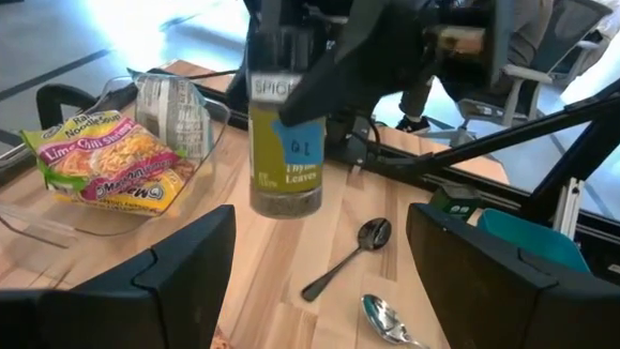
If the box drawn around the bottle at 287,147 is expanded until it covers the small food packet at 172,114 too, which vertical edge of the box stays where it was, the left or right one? right
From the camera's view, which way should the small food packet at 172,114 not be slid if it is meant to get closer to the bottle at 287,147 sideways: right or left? left
